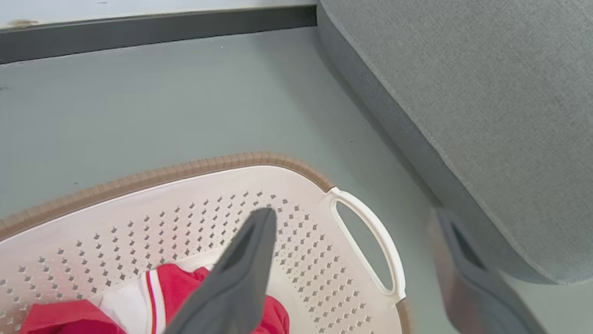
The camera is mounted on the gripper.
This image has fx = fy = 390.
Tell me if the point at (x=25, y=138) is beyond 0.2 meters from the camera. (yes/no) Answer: yes
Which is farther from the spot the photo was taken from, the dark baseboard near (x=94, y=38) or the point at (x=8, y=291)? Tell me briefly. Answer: The dark baseboard near (x=94, y=38) sits farther back.
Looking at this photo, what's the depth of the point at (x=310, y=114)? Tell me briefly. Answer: I'd say 0.588 meters.
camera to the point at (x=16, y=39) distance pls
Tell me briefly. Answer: The point at (x=16, y=39) sits about 0.460 meters away.
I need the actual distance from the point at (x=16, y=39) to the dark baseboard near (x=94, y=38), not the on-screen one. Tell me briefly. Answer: Roughly 0.079 meters.
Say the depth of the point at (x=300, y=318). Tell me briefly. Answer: It's roughly 0.405 meters from the lens.
